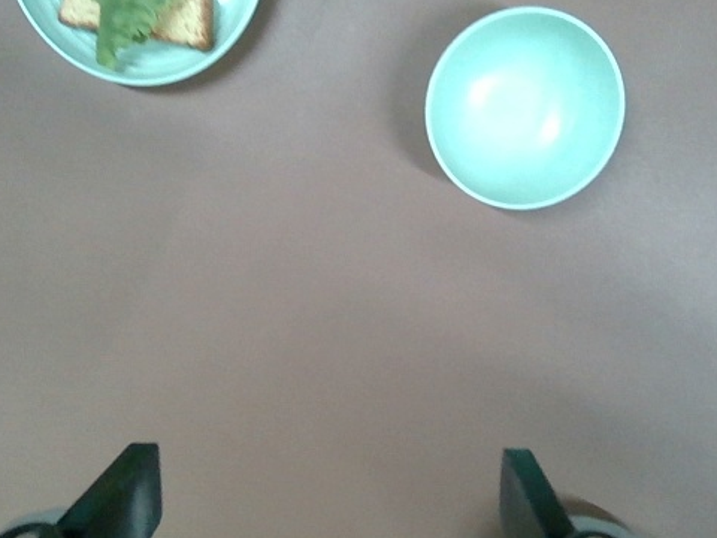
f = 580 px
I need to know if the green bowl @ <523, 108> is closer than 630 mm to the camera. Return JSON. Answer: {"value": true}
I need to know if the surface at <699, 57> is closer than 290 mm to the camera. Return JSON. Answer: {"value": false}
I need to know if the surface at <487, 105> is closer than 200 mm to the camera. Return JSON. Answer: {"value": false}
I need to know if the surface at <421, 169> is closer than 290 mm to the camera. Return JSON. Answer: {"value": false}
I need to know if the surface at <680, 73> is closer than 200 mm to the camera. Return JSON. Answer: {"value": false}
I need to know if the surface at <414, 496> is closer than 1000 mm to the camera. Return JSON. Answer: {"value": true}
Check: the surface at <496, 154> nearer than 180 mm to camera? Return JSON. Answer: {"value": false}
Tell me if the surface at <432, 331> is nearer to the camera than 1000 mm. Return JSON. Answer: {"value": true}
